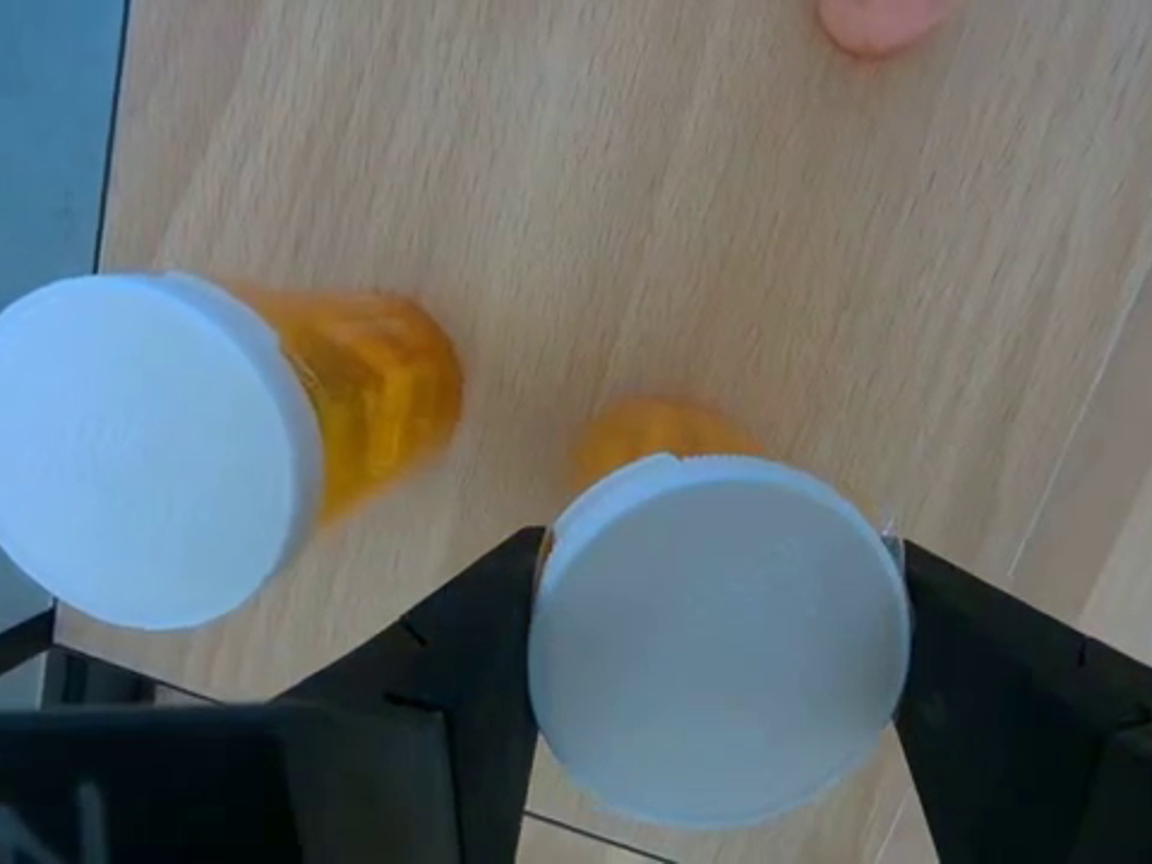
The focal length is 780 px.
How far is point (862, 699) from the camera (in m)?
0.08
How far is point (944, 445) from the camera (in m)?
0.15
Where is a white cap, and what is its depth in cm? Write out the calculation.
Pixel: (138, 442)
Edge pixels: (58, 285), (222, 613)
Size in pixels = √((222 − 58)² + (613 − 285)²) = 367 px
Physical size ≈ 4.3 cm
Depth = focal length × physical size / size in pixels = 780 × 4.3 / 367 = 9.1 cm
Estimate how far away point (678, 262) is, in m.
0.14
